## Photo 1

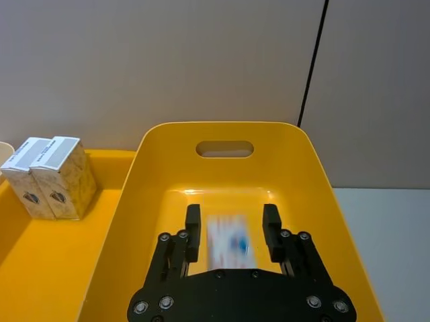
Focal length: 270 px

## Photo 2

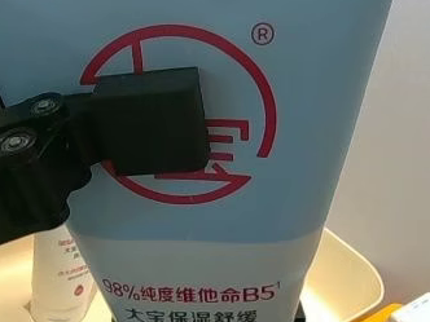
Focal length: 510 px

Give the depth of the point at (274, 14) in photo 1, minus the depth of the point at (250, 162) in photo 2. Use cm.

15.9 cm

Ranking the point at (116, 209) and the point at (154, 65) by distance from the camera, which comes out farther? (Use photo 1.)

the point at (154, 65)

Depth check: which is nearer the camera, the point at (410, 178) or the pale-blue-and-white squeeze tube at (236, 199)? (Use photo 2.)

the pale-blue-and-white squeeze tube at (236, 199)

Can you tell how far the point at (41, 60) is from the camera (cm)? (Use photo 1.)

approx. 29.7 cm

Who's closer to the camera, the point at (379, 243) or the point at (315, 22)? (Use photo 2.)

the point at (315, 22)

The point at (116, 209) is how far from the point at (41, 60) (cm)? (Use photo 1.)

approx. 20.0 cm

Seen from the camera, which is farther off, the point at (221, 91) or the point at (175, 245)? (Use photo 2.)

the point at (175, 245)

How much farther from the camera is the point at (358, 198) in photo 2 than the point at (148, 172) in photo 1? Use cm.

16.1 cm

